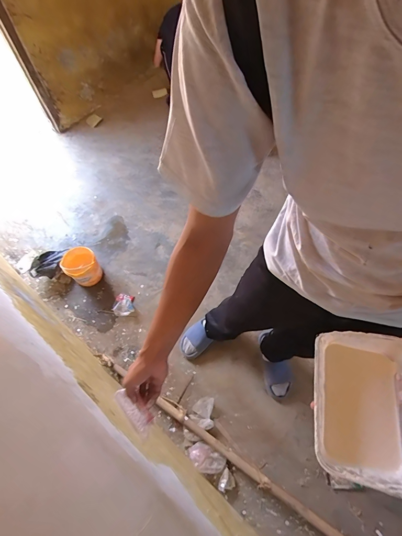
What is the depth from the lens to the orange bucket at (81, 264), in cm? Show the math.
Edge pixels: (65, 252), (101, 279)
Real size across the line of sight ≈ 22.8 cm
Size in pixels = √((101 − 65)² + (279 − 252)²) = 45 px
Focal length ≈ 290 px
Distance = focal length × real size ÷ size in pixels = 290 × 22.8 ÷ 45 = 146.9 cm
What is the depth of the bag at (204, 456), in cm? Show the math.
Edge pixels: (190, 446), (221, 472)
Real size across the line of sight ≈ 15.7 cm
Size in pixels = √((221 − 190)² + (472 − 446)²) = 40 px
Distance = focal length × real size ÷ size in pixels = 290 × 15.7 ÷ 40 = 113.8 cm
